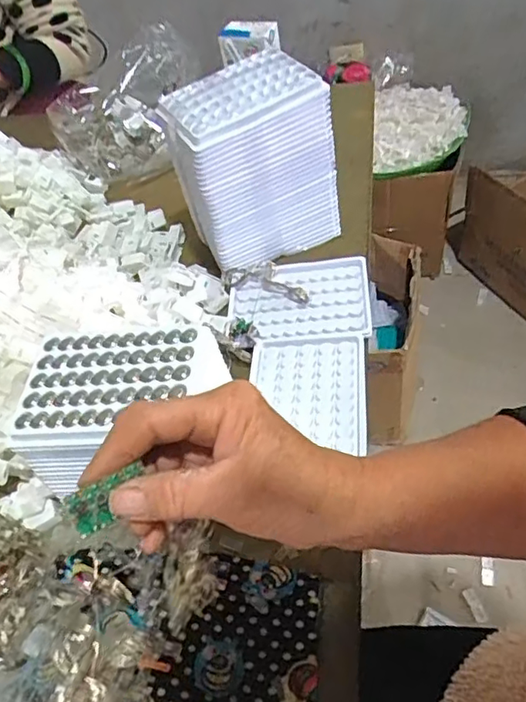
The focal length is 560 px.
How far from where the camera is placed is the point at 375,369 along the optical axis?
1002 mm

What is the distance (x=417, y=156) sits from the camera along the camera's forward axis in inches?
50.69

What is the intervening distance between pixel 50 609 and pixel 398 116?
4.315 feet

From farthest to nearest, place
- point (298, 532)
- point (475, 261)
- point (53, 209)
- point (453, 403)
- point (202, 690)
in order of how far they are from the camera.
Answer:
point (475, 261)
point (453, 403)
point (53, 209)
point (202, 690)
point (298, 532)

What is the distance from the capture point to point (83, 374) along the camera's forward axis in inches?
15.36

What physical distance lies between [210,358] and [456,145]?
1120 millimetres

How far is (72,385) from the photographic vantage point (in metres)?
0.386

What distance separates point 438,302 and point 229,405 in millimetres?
1245

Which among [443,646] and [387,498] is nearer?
[387,498]

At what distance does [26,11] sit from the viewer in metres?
0.967

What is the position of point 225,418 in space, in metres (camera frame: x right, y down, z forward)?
(-0.018, 0.032, 0.266)

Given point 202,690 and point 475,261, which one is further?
point 475,261

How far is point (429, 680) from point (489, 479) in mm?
317

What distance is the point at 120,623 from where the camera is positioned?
370 millimetres

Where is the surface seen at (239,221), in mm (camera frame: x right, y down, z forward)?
(-22, -122, 530)

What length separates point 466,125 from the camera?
133.0 cm

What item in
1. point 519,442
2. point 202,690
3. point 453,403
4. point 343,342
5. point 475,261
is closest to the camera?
point 519,442

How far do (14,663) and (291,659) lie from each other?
180 millimetres

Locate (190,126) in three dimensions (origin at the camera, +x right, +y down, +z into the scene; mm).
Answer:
(-59, -183, 459)

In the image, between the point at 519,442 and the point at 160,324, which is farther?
the point at 160,324

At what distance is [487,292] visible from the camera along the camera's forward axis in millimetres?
1396

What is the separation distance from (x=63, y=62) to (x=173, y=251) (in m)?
0.681

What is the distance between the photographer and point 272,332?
0.504 meters
